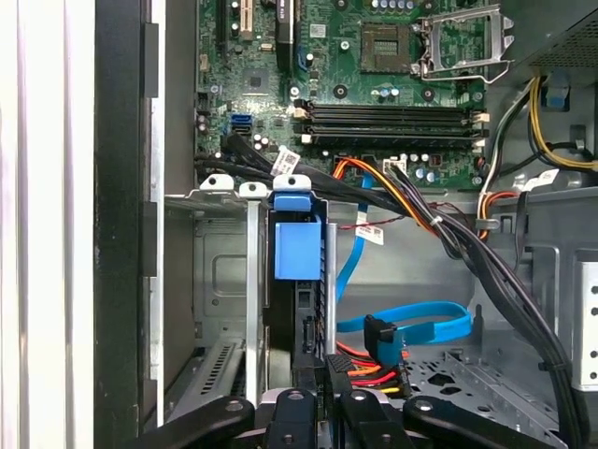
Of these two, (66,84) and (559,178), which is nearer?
(66,84)

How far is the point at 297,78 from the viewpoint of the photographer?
0.310 m

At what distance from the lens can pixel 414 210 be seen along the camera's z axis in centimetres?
25.9

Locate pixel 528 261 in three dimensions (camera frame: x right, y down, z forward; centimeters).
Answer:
(16.5, 2.3, 26.2)

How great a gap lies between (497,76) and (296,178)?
0.761 ft

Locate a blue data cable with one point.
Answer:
[452,328]

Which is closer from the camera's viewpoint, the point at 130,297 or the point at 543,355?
the point at 130,297

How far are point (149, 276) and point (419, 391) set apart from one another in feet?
0.681

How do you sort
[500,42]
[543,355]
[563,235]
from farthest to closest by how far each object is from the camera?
[500,42] > [563,235] > [543,355]

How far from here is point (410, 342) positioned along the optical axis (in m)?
0.187

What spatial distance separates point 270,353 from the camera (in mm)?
175

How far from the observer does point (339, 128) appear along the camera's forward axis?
30.1 cm

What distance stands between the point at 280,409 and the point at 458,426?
0.150 feet

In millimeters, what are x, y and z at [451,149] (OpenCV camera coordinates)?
(132, -68, 314)

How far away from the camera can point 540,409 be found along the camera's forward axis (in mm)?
236

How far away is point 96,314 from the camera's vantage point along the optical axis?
151mm

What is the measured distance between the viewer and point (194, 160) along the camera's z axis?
29.2 cm

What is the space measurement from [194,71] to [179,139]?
0.081 meters
